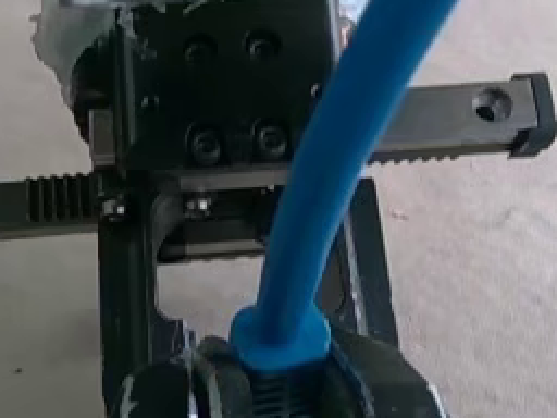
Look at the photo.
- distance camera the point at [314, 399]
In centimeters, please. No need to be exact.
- 9 centimeters
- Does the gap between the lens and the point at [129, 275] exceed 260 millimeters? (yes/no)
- No
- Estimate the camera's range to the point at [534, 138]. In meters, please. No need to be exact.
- 0.15 meters
